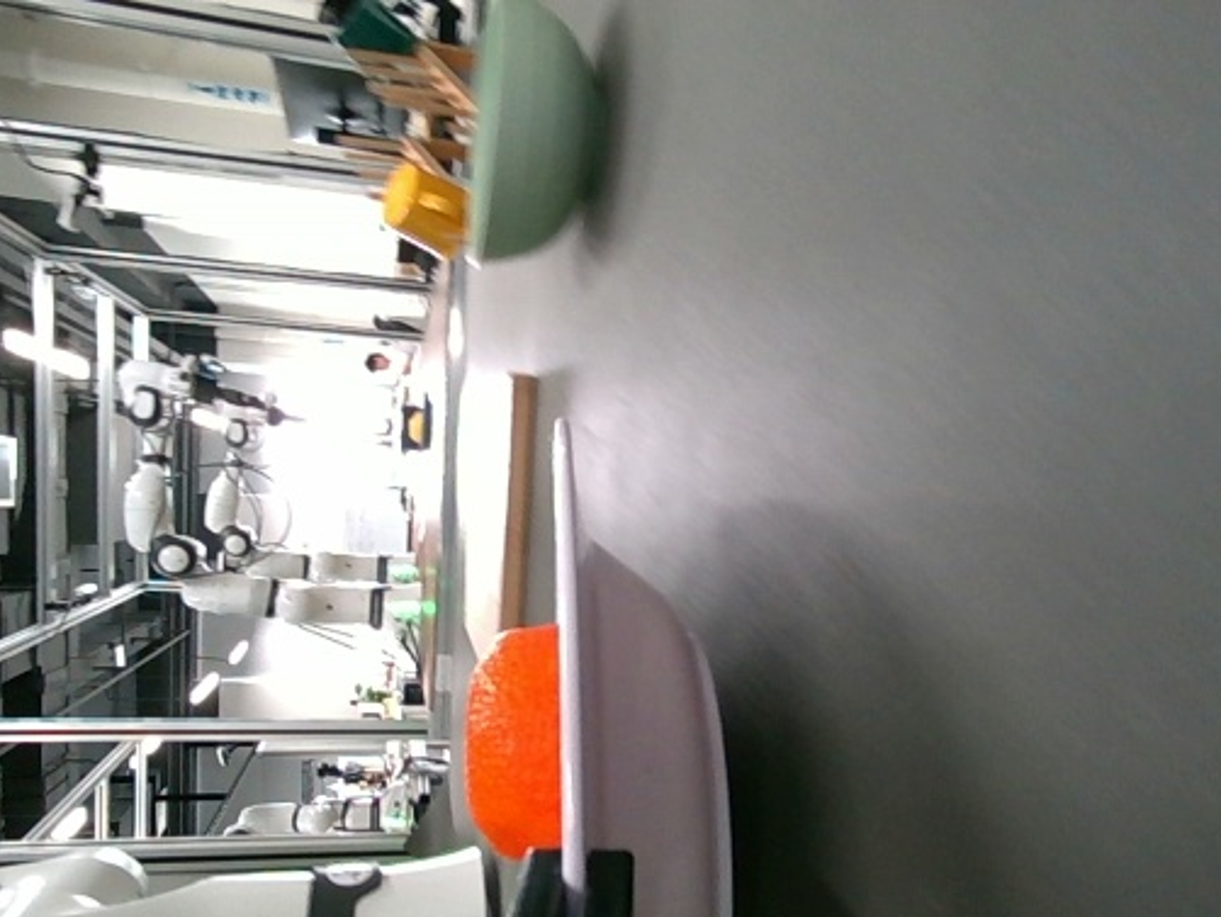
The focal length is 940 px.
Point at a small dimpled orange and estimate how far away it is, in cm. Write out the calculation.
Pixel: (514, 704)
Endpoints: (511, 631), (515, 857)
Apparent size = √((515 − 511)² + (857 − 631)²) = 226 px
Physical size ≈ 5.5 cm
Depth = focal length × physical size / apparent size = 940 × 5.5 / 226 = 22.9 cm
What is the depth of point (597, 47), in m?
0.482
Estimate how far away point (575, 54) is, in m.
0.446
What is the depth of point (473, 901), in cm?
77.0
